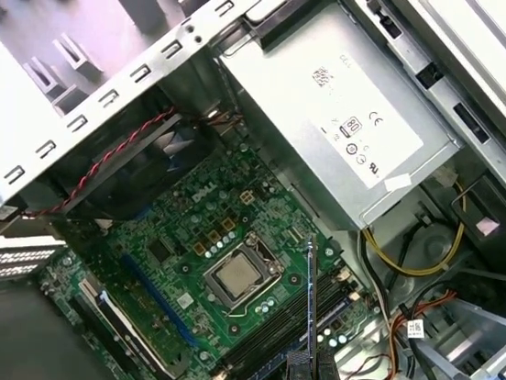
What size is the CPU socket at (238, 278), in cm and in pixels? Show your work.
Real size ≈ 6.5 cm
Opposite edges: (218, 297), (269, 251)
Size in pixels = √((269 - 218)² + (297 - 251)²) = 69 px
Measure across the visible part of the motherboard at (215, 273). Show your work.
Real size ≈ 24.5 cm
Opposite edges: (87, 339), (313, 224)
Size in pixels = √((313 - 87)² + (339 - 224)²) = 254 px
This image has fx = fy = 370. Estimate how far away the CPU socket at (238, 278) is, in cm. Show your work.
Depth = focal length · real size / size in pixels = 370 · 6.5 / 69 = 34.9 cm
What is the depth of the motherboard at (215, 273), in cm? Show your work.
Depth = focal length · real size / size in pixels = 370 · 24.5 / 254 = 35.7 cm
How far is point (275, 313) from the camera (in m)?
0.347
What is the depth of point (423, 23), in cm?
19.9
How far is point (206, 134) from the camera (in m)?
0.273
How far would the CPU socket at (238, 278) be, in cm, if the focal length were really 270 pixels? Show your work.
Depth = focal length · real size / size in pixels = 270 · 6.5 / 69 = 25.4 cm
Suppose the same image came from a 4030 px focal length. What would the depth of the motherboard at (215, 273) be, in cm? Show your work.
Depth = focal length · real size / size in pixels = 4030 · 24.5 / 254 = 388.7 cm
